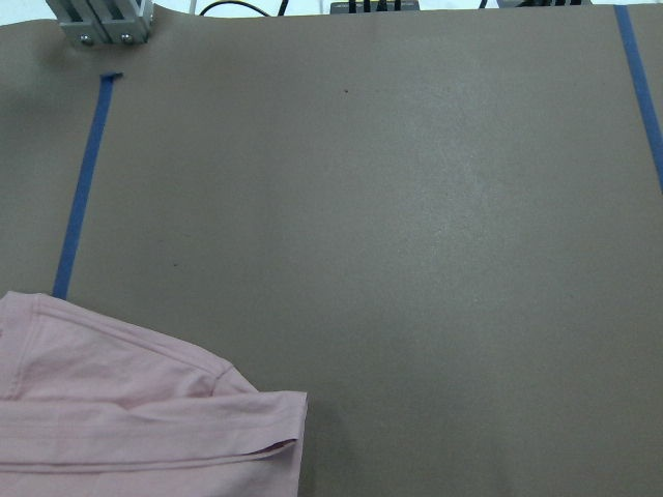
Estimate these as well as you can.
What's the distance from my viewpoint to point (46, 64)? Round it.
Approx. 38 cm.
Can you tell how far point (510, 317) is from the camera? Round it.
Approx. 29 cm.
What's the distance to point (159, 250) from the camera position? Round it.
Approx. 32 cm.
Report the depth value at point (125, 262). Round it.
Approx. 31 cm.
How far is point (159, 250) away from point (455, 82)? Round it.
Approx. 24 cm.
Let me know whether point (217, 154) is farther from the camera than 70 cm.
No.
